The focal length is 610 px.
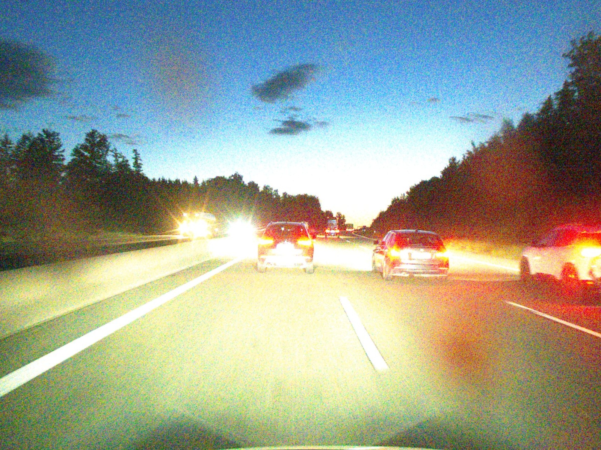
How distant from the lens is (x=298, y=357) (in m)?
7.16

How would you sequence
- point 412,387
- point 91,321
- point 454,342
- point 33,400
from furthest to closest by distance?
point 91,321 → point 454,342 → point 412,387 → point 33,400

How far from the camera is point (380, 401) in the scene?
5.38m

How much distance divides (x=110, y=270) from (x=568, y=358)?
9.36 m

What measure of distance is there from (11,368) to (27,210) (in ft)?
221

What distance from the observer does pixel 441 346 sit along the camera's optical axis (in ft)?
25.7

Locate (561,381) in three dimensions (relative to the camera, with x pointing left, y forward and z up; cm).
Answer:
(-265, 614, -151)

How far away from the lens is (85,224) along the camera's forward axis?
250 ft

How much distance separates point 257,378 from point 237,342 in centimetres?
190

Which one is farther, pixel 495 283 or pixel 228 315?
pixel 495 283

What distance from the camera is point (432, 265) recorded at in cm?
1498

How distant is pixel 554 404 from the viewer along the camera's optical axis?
5.35 meters

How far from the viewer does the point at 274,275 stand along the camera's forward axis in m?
18.4

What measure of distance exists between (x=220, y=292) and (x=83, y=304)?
3.53 metres

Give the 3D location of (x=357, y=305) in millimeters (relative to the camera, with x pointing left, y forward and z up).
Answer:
(-1097, 11707, -1480)

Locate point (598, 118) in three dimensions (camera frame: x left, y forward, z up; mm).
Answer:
(-32675, 66210, 11124)

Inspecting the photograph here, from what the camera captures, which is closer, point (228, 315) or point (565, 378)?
point (565, 378)

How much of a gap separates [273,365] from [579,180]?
52.5 metres

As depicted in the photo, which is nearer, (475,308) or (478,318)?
(478,318)

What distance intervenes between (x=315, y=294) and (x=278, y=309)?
248 cm

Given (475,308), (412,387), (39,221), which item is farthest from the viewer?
(39,221)

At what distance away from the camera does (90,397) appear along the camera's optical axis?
5.35 metres

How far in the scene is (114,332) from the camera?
8.49 meters
